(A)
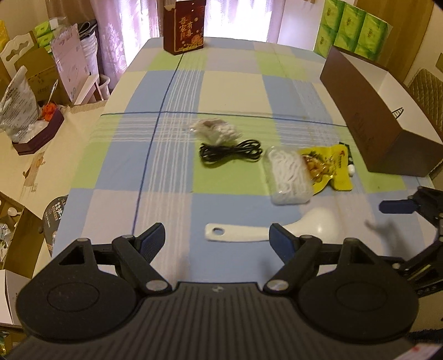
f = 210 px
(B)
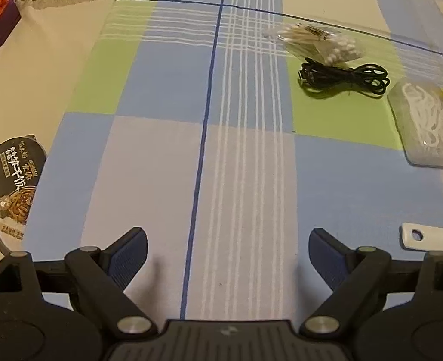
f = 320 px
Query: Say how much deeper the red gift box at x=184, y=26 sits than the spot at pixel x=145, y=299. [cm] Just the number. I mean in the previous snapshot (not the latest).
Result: 39
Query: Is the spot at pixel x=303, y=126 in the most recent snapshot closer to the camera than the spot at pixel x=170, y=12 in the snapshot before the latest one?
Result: Yep.
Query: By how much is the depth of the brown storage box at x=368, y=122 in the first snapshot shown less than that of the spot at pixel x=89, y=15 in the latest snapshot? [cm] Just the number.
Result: 38
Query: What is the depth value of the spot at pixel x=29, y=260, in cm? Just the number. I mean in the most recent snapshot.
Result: 9
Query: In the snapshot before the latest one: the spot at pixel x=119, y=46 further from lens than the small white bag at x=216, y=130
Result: Yep.
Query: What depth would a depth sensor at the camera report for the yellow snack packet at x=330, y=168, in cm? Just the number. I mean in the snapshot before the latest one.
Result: 29
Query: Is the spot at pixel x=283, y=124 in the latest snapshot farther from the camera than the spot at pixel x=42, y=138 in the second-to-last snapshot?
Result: Nope.
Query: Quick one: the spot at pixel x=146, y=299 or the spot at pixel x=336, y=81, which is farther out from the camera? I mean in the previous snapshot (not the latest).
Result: spot at pixel x=336, y=81
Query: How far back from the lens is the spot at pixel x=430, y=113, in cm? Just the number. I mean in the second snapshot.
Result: 25
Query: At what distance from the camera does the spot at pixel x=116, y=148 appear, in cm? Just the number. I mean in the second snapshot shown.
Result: 24
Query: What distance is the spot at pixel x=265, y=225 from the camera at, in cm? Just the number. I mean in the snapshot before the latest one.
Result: 25
